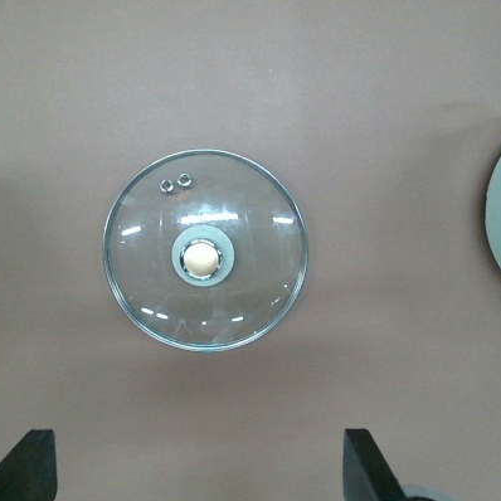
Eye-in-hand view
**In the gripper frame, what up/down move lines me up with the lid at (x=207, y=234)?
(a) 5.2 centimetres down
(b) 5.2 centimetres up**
(b) 5.2 centimetres up

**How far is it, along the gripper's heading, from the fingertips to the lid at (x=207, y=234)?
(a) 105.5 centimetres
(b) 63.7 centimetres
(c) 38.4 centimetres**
(c) 38.4 centimetres

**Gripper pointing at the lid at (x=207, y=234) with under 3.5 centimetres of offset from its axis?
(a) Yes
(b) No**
(b) No

